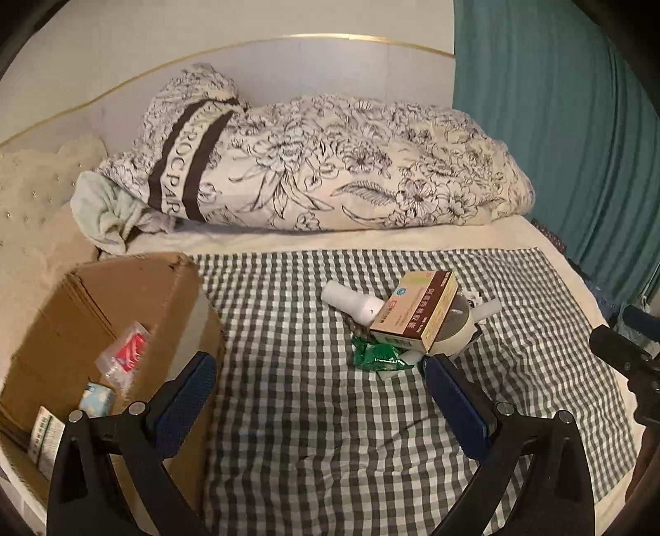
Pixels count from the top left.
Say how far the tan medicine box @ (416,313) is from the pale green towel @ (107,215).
27.5 inches

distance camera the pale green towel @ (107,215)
18.0 inches

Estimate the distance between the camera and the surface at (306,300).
15.2 inches

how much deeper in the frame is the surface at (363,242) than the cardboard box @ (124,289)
9.8 inches

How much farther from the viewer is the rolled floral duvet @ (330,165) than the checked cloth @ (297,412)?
8.4 inches

